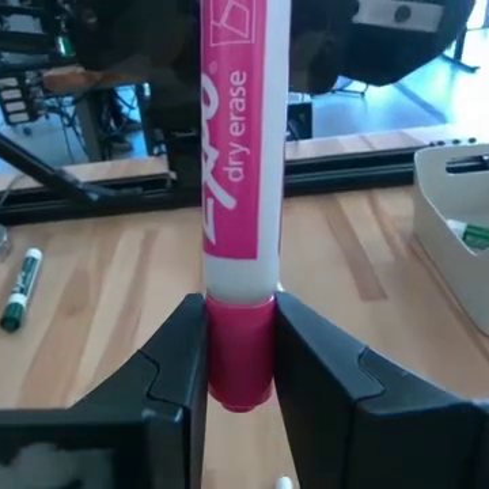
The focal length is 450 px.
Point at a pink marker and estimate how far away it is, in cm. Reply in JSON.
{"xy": [243, 25], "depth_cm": 7.7}
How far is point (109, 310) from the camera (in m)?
0.42
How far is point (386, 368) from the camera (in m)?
0.07
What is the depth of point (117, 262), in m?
0.48
